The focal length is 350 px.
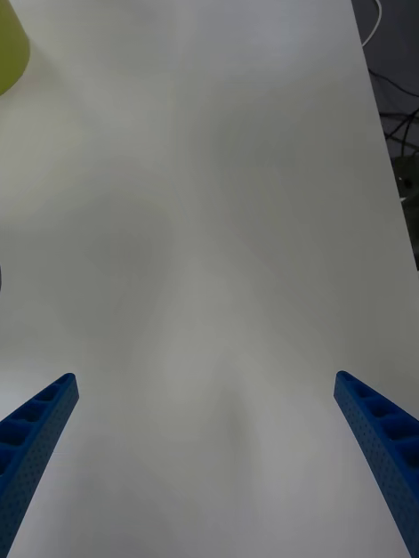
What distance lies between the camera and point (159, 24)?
471 millimetres

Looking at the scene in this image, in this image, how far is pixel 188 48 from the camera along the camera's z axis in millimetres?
455

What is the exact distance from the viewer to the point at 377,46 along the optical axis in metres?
1.35

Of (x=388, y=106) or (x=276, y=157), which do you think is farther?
(x=388, y=106)

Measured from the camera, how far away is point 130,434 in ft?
1.05

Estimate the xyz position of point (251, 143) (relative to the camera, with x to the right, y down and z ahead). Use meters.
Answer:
(0.048, -0.155, 0.403)

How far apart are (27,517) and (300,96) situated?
522 millimetres

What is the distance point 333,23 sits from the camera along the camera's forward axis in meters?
0.45

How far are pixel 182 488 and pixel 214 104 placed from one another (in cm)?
41.5

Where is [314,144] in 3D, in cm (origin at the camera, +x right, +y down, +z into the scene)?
(11.8, -15.2, 39.5)

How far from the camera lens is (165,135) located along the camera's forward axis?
41.8cm

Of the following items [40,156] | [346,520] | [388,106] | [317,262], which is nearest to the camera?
[346,520]

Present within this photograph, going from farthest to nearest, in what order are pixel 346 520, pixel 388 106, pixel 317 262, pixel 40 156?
pixel 388 106 → pixel 40 156 → pixel 317 262 → pixel 346 520

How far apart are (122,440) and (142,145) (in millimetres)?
322

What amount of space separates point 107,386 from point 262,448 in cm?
15.6

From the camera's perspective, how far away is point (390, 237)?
14.02 inches

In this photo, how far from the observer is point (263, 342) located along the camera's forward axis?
0.34m

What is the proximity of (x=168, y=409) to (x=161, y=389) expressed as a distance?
0.78 inches

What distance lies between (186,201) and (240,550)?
0.33 meters

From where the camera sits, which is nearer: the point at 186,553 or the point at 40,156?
the point at 186,553

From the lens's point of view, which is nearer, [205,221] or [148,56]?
[205,221]

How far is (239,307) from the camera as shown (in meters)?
0.35

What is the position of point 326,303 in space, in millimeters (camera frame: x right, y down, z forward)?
(115, 24, 341)
